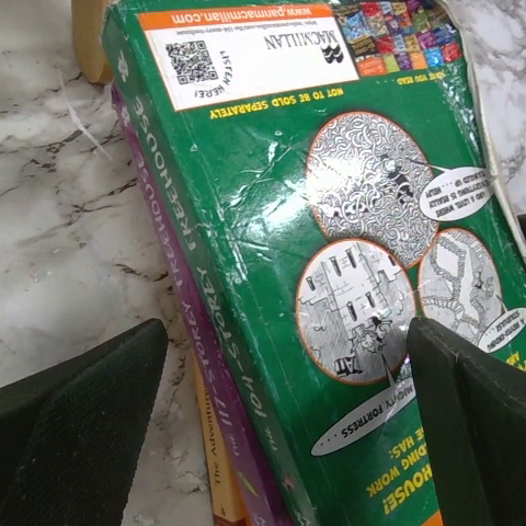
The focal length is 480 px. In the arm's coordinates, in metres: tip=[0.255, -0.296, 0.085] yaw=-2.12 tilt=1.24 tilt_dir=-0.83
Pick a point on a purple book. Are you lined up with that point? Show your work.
Purple book: at (264, 503)
Where the gripper would land if lowered vertically: (285, 327)
Gap right in the picture ≈ 0.005 m (measured in the arm's xy plane; from this camera angle, the point appears left of the landing spot)
Gap up in the picture ≈ -0.054 m
Picture right, in the arm's axes = (cos(yaw), sin(yaw)) = (cos(-2.12), sin(-2.12)) = (-0.522, -0.853)
Picture up, in the arm's axes = (-sin(yaw), cos(yaw)) = (0.853, -0.522)
Move = gap right * picture right + gap up * picture up = 0.005 * (-0.522, -0.853) + (-0.054) * (0.853, -0.522) = (-0.049, 0.024) m
Target = tip + move = (0.255, -0.296) + (-0.049, 0.024) = (0.206, -0.272) m
Length of the move = sqrt((-0.049)^2 + 0.024^2) = 0.055 m
Lined up (within 0.02 m)? 0.055 >= 0.02, so no
